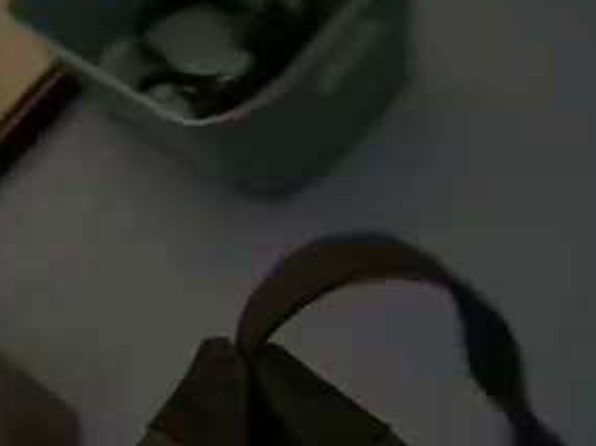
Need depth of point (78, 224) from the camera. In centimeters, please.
37.0 cm.
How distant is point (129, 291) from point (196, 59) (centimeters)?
Roughly 15.2 cm.
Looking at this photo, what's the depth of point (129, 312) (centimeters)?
It's about 33.0 cm away.
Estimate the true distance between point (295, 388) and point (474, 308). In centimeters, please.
Around 21.4 cm, point to point.
